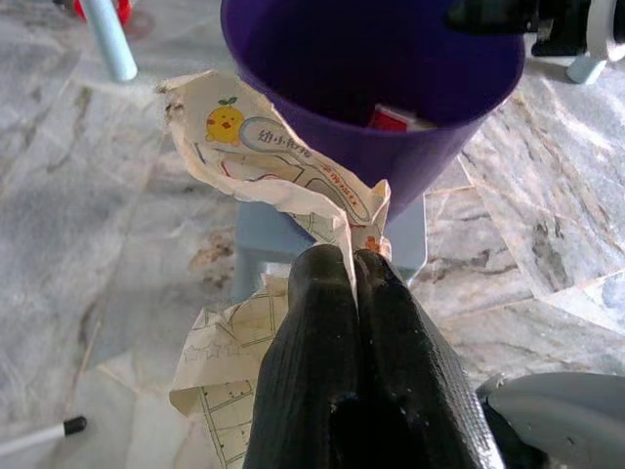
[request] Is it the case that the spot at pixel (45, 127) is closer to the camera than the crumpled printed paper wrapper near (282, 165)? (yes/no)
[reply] No
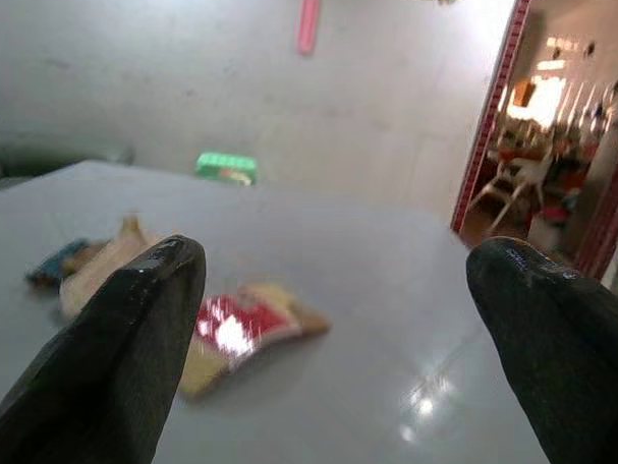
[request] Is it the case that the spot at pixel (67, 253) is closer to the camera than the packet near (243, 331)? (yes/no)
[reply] No
